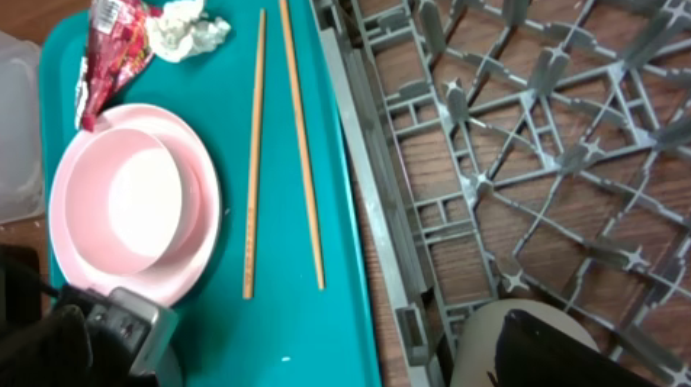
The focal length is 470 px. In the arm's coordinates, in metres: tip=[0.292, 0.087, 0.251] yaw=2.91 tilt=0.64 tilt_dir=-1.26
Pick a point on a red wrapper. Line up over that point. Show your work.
Red wrapper: at (118, 54)
Spot straight below the gripper: (404, 258)
Offset right in the picture ≈ -0.267 m
Offset up in the picture ≈ 0.167 m
Picture right, in the arm's axes = (cos(yaw), sin(yaw)) = (cos(2.91), sin(2.91)) = (-0.973, 0.230)
Picture up, in the arm's axes = (-sin(yaw), cos(yaw)) = (-0.230, -0.973)
Move = offset right × picture right + offset up × picture up = -0.267 × (-0.973, 0.230) + 0.167 × (-0.230, -0.973) = (0.221, -0.224) m
Target = tip + move = (0.292, 0.087) + (0.221, -0.224) = (0.513, -0.137) m
Distance to move = √(0.221² + (-0.224)²) = 0.315 m
Lined up before moving (within 0.02 m)? 0.315 ≥ 0.02, so no
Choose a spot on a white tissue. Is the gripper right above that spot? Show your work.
White tissue: at (186, 35)
Spot straight below the gripper: (404, 258)
Offset right in the picture ≈ -0.180 m
Offset up in the picture ≈ 0.167 m
Picture right, in the arm's axes = (cos(yaw), sin(yaw)) = (cos(2.91), sin(2.91)) = (-0.973, 0.230)
Picture up, in the arm's axes = (-sin(yaw), cos(yaw)) = (-0.230, -0.973)
Move = offset right × picture right + offset up × picture up = -0.180 × (-0.973, 0.230) + 0.167 × (-0.230, -0.973) = (0.137, -0.204) m
Target = tip + move = (0.292, 0.087) + (0.137, -0.204) = (0.429, -0.117) m
Distance to move = √(0.137² + (-0.204)²) = 0.246 m
Lined up (within 0.02 m)? 0.246 ≥ 0.02, so no
